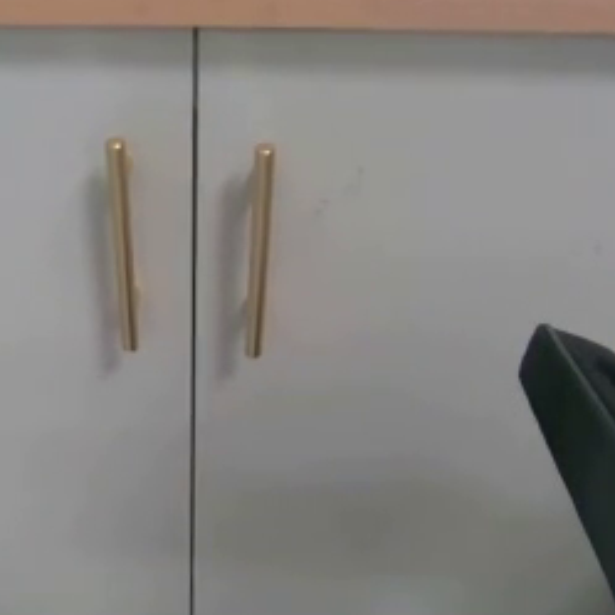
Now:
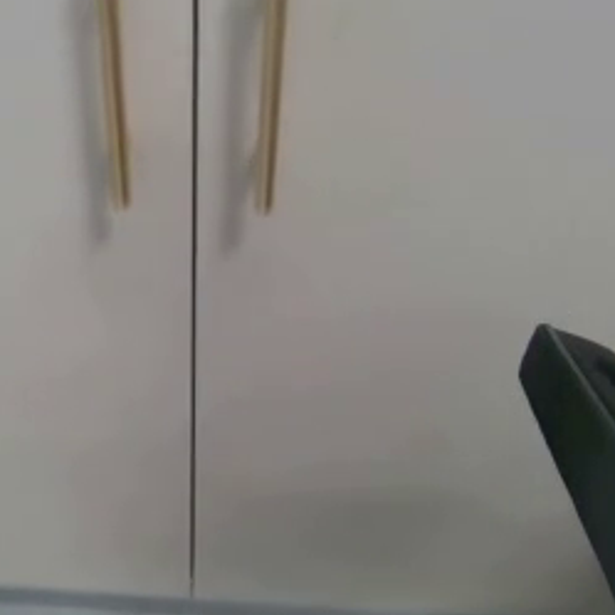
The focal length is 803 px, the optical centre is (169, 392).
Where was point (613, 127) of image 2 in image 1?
[554, 290]
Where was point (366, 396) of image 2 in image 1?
[346, 492]
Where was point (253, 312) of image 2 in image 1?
[244, 425]
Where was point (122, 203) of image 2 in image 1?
[130, 346]
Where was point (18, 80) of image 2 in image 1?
[41, 247]
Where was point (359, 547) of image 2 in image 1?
[343, 612]
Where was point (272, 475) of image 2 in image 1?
[263, 553]
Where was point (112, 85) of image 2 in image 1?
[122, 258]
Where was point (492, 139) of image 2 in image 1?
[450, 298]
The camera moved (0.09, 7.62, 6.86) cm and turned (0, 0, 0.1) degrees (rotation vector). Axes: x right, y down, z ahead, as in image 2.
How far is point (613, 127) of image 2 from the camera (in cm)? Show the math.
Same point in image 1: (554, 290)
Lens distortion: too large to triangulate
Estimated depth: about 41.5 cm
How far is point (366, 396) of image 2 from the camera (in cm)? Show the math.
Same point in image 1: (346, 492)
Lens distortion: small
Corrected for the turn = (346, 492) rotated by (0, 0, -0.1) degrees = (346, 492)
Disparity in y = 492 - 396 = 96 px
Pixels from centre = 492 - 392 = 100 px
Depth = (focal length * move down - pixels from centre * move ahead) / disparity = (803 * 7.62 - 100 * 6.86) / 96 = (6118.86 - 686) / 96 = 5432.86 / 96 = 56.6 cm
